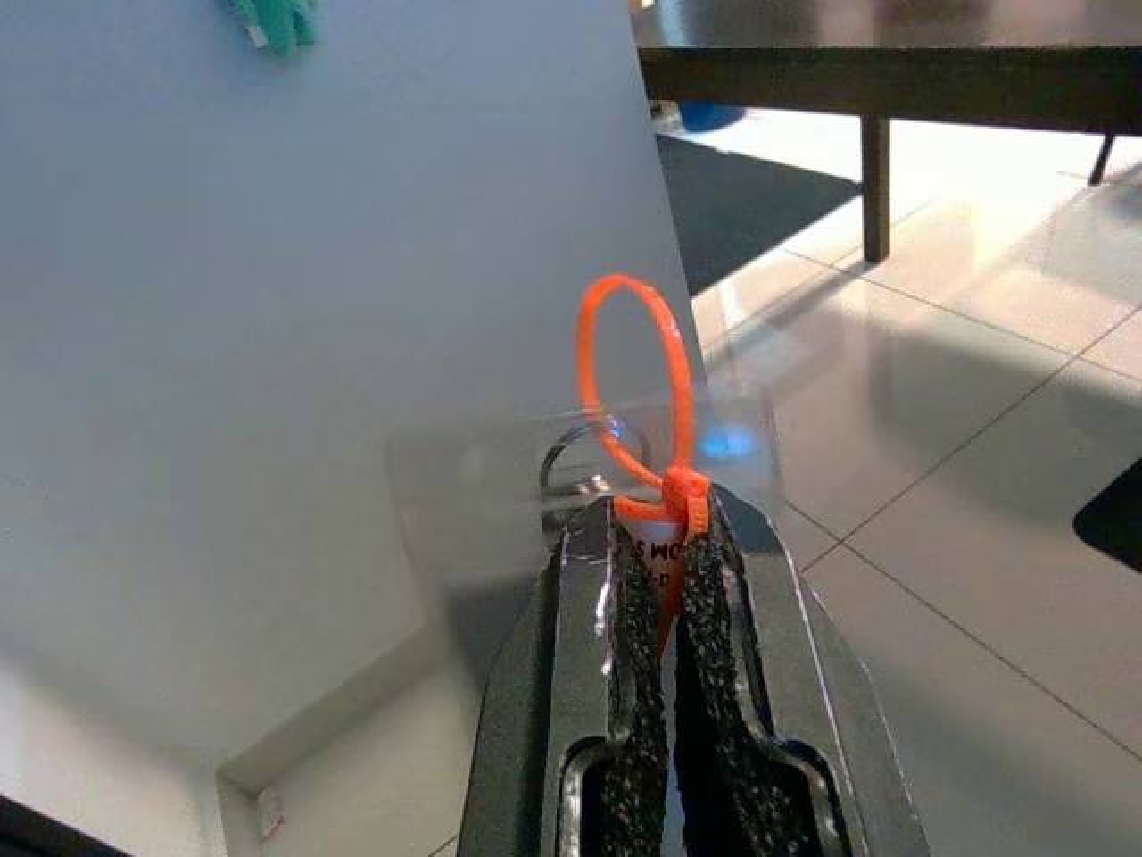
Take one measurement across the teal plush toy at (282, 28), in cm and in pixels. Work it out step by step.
True size ≈ 4.9 cm
Edge pixels: (247, 28), (314, 28)
Apparent size = 314 − 247 = 67 px
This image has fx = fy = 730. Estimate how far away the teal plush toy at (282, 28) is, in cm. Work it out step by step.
Depth = focal length × true size ÷ apparent size = 730 × 4.9 ÷ 67 = 53.4 cm
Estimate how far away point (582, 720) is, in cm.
6.6
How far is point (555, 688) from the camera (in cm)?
6.9
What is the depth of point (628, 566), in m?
0.09
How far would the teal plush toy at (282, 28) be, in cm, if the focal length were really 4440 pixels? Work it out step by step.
Depth = focal length × true size ÷ apparent size = 4440 × 4.9 ÷ 67 = 324.7 cm
